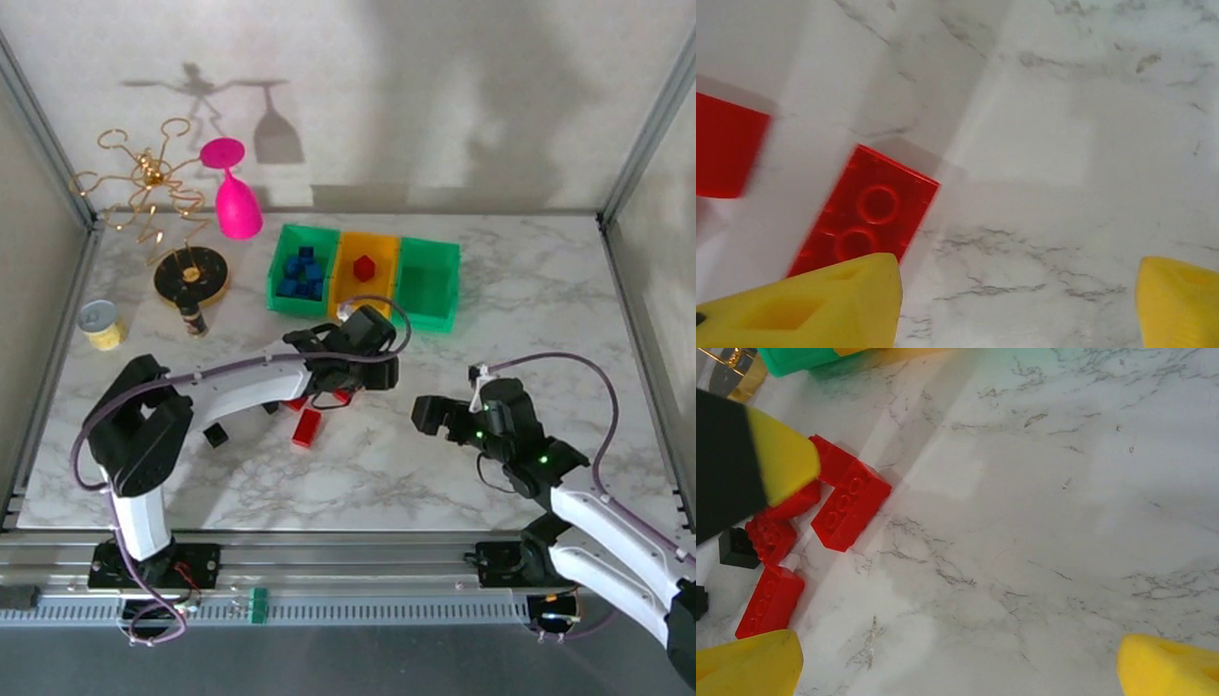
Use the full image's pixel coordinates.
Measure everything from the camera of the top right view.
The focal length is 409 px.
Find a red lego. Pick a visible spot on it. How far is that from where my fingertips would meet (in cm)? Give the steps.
Where the fingertips would meet: at (1019, 275), depth ≈ 9.5 cm
Red lego: at (866, 213), depth ≈ 14.0 cm
Forward = object depth - fingertip depth = 14.0 - 9.5 = 4.5 cm
Right of the fingertips ≈ -5.2 cm
Down from the fingertips ≈ -0.7 cm
Distance = sqrt(forward^2 + right^2 + down^2) = sqrt(4.5^2 + (-5.2)^2 + (-0.7)^2) = 6.9 cm
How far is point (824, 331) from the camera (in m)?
0.06
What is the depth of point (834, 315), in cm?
6.5
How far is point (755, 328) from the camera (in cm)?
6.5
